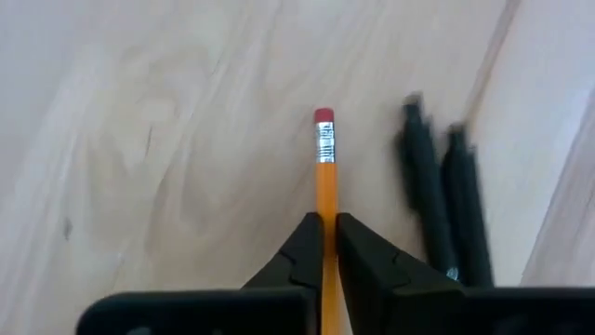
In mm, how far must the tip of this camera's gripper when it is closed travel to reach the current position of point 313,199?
10

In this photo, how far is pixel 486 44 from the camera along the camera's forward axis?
0.399 feet

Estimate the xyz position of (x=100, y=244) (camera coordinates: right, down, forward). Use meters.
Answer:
(-0.069, 0.025, 0.103)

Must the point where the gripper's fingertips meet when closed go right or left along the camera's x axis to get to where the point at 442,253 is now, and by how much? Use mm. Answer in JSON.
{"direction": "right", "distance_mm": 42}

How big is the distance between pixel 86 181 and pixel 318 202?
8.0cm

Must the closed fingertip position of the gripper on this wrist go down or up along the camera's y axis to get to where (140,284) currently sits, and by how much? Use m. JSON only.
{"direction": "down", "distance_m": 0.020}

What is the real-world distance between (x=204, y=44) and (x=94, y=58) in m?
0.038

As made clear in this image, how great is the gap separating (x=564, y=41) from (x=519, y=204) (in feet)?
0.236

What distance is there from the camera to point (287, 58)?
113 mm

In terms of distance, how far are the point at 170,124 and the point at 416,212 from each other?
9.7 centimetres

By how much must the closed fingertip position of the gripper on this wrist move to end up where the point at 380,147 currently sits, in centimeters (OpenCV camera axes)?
(2.1, -2.8, 0.5)

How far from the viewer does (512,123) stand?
0.121m

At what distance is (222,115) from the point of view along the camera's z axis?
0.109 metres

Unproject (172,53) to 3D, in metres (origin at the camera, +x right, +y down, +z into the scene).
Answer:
(-0.046, -0.042, 0.108)

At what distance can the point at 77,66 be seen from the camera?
10.5 centimetres

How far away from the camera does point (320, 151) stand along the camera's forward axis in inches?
4.12

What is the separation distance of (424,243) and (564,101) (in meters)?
0.085

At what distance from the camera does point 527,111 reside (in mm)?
122

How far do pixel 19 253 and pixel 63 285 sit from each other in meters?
0.018

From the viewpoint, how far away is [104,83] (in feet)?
0.345

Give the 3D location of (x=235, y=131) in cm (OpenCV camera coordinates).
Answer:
(-2.3, -1.4, 10.9)

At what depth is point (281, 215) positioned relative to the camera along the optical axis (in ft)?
0.360
